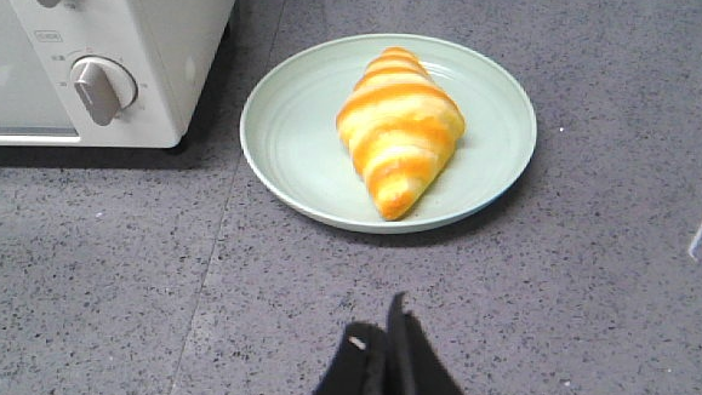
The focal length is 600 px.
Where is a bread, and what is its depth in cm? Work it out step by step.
Pixel: (401, 126)
Edges: (354, 166), (443, 91)
Apparent size = sqrt((443 - 354)^2 + (166 - 91)^2) = 116 px
True size: about 7.4 cm
Distance from the camera = focal length * true size / apparent size = 600 * 7.4 / 116 = 38.3 cm
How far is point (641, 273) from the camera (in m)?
0.34
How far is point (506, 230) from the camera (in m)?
0.37
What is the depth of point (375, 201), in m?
0.36
